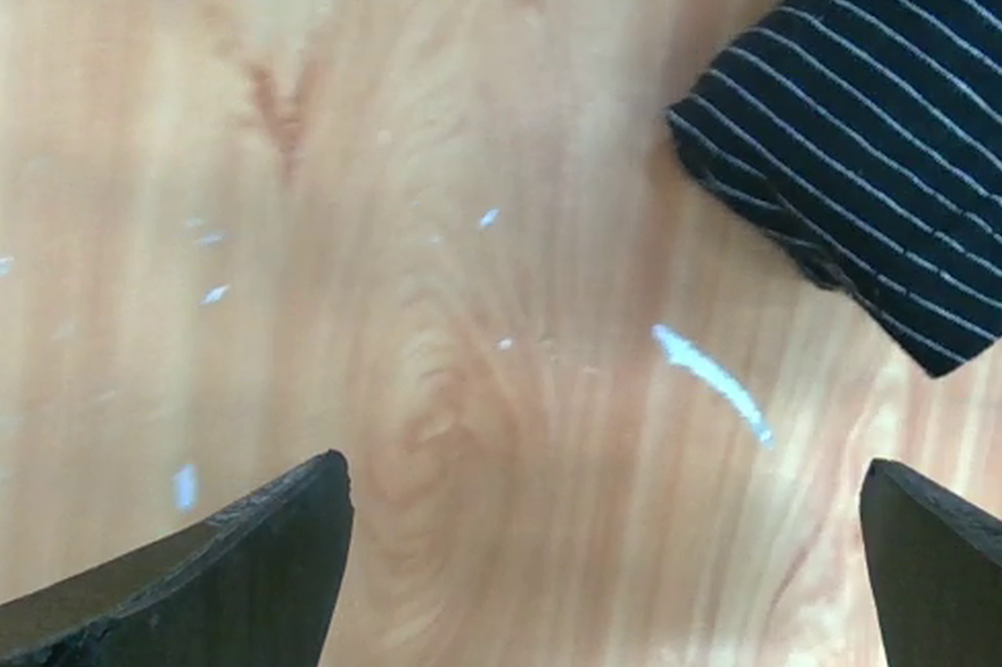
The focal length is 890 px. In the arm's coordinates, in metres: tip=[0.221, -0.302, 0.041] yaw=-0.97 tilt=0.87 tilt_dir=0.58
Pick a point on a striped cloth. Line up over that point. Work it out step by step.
Striped cloth: pixel (959, 113)
Where the gripper would land: (603, 456)
Error right in the picture ≈ 0.053 m
Error up in the picture ≈ 0.057 m
Picture right, in the arm's axes = (cos(yaw), sin(yaw)) = (cos(-0.97), sin(-0.97)) = (0.565, -0.825)
Picture up, in the arm's axes = (-sin(yaw), cos(yaw)) = (0.825, 0.565)
Move = error right × picture right + error up × picture up = 0.053 × (0.565, -0.825) + 0.057 × (0.825, 0.565) = (0.077, -0.012) m
Target = tip + move = (0.221, -0.302) + (0.077, -0.012) = (0.298, -0.314) m
Length of the move = √(0.077² + (-0.012)²) = 0.078 m
Lined up to begin with (within 0.02 m)? 0.078 ≥ 0.02, so no
